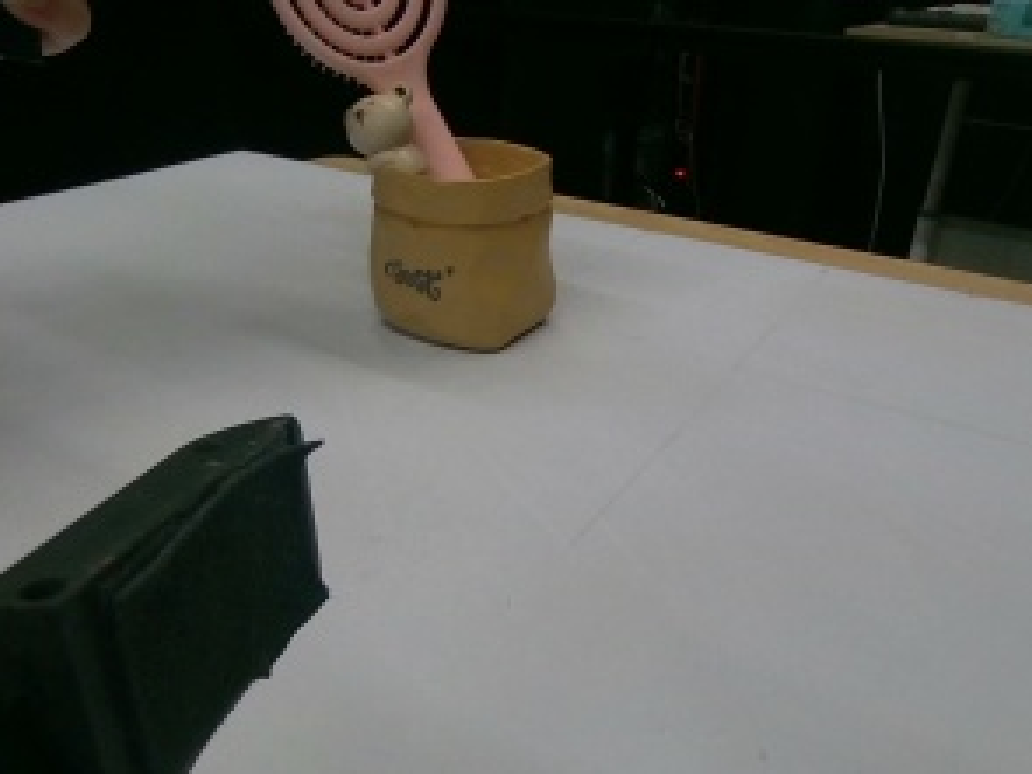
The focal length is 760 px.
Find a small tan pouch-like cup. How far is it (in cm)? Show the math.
Pixel: (460, 236)
Edges: (372, 245), (547, 245)
Apparent span = 547 - 372 = 175 px
Actual span ~ 7.6 cm
Distance = focal length * actual span / apparent span = 760 * 7.6 / 175 = 33.0 cm
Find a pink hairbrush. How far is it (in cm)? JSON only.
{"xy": [369, 36], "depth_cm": 31.5}
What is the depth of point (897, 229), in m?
1.648
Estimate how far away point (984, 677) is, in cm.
19.0
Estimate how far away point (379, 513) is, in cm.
24.2
